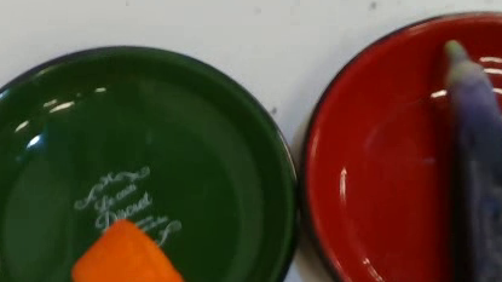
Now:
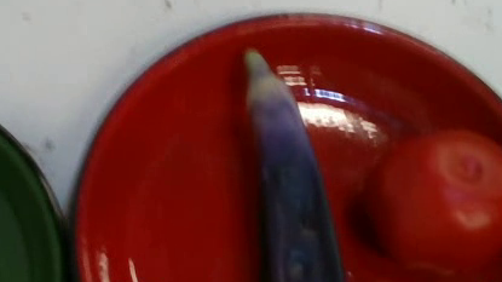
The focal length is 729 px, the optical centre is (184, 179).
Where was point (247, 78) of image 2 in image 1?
[448, 62]
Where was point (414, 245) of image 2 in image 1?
out of view
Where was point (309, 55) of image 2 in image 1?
[501, 47]
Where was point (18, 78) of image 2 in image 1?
[251, 58]
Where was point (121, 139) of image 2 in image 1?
[341, 105]
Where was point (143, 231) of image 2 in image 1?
[352, 182]
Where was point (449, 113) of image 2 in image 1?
out of view
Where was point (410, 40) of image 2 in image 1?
out of view
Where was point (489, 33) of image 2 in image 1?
out of view
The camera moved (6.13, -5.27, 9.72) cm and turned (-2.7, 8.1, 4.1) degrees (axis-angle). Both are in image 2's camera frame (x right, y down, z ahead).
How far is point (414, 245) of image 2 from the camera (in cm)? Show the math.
Match in image 1: out of view, so can't triangulate
Estimated depth ≈ 35.4 cm
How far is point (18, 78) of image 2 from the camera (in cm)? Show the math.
Match in image 1: (251, 58)
Lens distortion: small
With the camera's turn undone = (251, 58) rotated by (2.7, -8.1, -4.1) degrees = (138, 22)
Parallax in x = 138 - 18 = 120 px
Pixels from centre = 138 - 184 = -46 px
Depth = (focal length × move right - pixels from centre × move ahead) / parallax = (729 × 6.13 - (-46) × 9.72) / 120 = (4468.77 - (-447.12)) / 120 = 4915.89 / 120 = 41.0 cm
